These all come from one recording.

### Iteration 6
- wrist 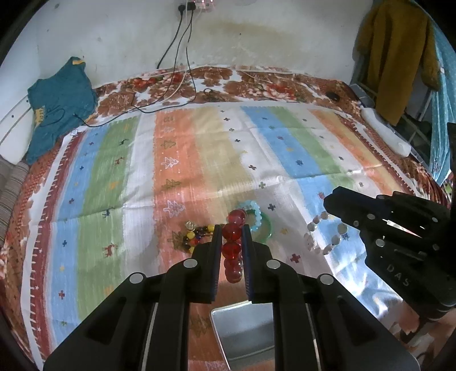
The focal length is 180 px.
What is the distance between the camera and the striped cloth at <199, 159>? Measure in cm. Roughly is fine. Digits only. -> 42
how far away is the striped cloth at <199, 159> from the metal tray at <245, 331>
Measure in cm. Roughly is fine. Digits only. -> 37

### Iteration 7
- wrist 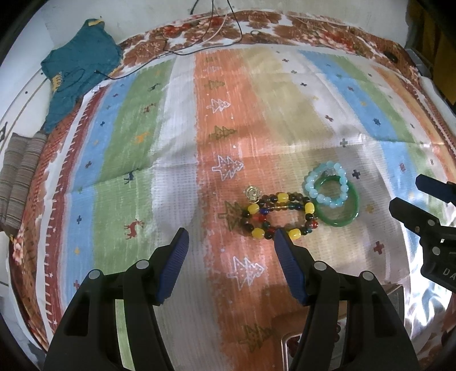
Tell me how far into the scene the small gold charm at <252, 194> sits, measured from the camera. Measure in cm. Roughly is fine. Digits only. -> 22
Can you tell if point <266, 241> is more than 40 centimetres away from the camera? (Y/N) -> N

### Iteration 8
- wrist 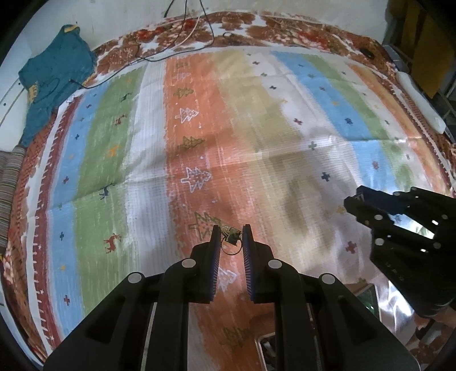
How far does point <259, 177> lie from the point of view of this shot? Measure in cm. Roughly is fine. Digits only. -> 24
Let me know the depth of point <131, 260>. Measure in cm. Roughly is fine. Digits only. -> 19
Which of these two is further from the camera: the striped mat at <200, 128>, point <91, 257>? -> striped mat at <200, 128>
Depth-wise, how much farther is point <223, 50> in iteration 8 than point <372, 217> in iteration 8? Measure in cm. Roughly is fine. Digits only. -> 29
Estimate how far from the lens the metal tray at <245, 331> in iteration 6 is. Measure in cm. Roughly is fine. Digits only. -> 20
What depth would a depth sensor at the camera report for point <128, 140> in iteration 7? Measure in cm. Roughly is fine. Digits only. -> 27
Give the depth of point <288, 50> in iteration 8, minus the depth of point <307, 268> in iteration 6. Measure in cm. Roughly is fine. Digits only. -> 17
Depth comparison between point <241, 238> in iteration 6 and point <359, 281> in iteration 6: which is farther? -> point <359, 281> in iteration 6
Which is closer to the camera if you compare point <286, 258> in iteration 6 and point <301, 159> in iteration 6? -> point <286, 258> in iteration 6
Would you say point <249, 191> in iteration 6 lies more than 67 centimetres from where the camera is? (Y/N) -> N
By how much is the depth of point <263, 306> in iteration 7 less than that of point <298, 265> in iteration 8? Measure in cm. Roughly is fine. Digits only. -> 3
